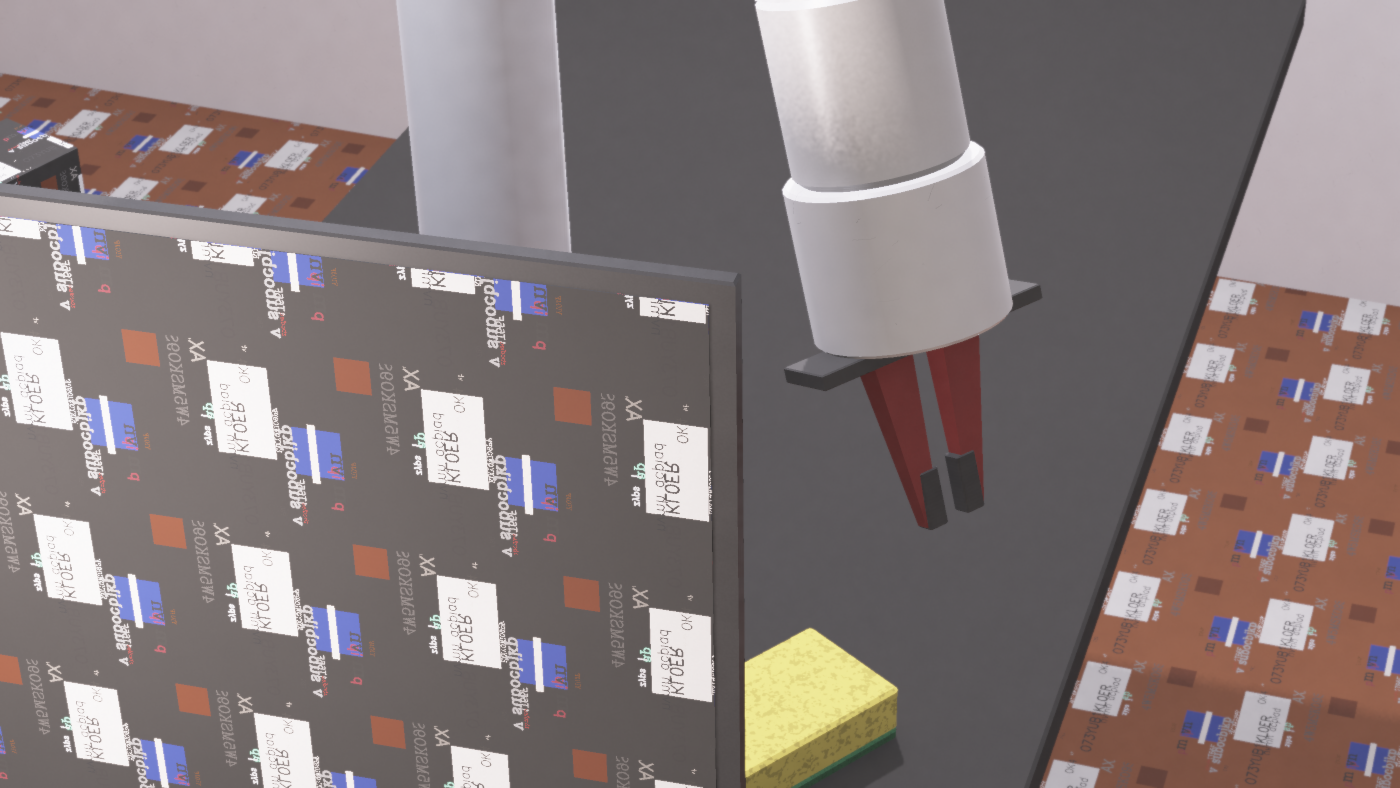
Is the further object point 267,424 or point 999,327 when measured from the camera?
point 999,327

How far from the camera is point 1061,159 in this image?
1973 mm

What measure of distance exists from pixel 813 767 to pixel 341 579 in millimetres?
465

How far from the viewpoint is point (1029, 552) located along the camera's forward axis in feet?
5.160

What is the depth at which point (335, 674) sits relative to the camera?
1.017m

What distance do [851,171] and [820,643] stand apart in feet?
1.774

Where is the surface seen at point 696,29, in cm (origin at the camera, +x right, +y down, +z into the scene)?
(-0.3, -28.8, 216.4)

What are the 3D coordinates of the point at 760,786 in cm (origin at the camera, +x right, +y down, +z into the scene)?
(3.0, 19.7, 137.6)

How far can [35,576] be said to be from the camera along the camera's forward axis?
1.031 metres

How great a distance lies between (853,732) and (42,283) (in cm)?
58.9

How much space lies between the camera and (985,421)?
168.8 cm

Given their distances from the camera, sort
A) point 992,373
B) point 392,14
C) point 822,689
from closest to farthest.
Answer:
point 822,689 < point 992,373 < point 392,14

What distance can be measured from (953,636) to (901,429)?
0.528 m

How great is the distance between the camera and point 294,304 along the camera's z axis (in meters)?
0.930

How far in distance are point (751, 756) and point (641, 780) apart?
375mm

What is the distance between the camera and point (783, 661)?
4.720 feet

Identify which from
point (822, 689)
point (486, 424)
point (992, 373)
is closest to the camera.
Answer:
point (486, 424)

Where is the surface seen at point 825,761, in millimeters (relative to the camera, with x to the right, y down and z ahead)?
(64, 188, 1403)

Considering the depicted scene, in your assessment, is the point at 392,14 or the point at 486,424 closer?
the point at 486,424

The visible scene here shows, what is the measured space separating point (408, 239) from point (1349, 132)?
277.3 cm

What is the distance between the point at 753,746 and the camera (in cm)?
138.2

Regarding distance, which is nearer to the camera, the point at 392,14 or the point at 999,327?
the point at 999,327

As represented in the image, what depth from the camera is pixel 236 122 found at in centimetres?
410.5
